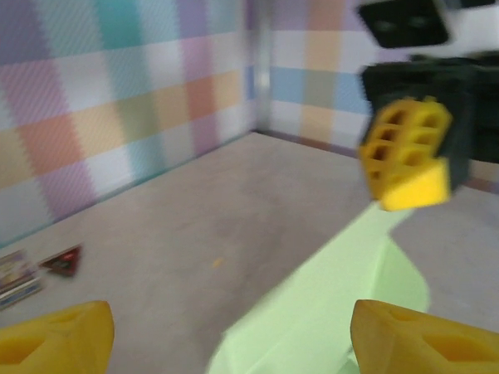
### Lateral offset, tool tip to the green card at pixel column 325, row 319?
right 5.8 centimetres

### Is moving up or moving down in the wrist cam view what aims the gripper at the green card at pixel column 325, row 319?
down

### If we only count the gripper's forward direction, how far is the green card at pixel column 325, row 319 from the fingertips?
7.6 centimetres

